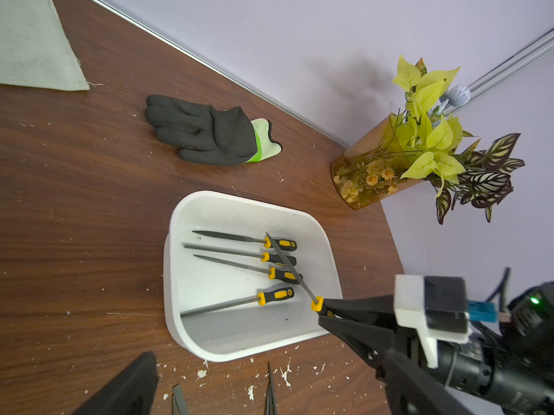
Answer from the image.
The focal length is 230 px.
Only counting the approach direction, the storage box @ (170, 279) is forward of the fingertip plane by 10 centimeters.
Relative to the end effector, the storage box @ (170, 279) falls on the left.
